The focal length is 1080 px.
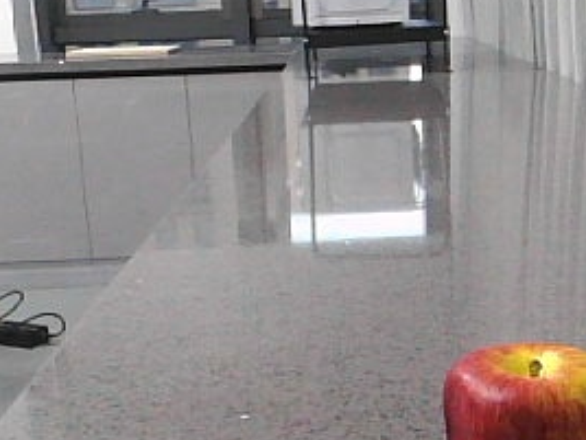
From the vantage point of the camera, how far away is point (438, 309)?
716 millimetres

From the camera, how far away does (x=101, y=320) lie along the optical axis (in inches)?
29.37

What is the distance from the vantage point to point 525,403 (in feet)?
1.278

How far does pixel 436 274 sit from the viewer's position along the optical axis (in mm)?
805

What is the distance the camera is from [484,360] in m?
0.424

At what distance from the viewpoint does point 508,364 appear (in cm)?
42.1

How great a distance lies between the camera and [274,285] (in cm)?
80.5
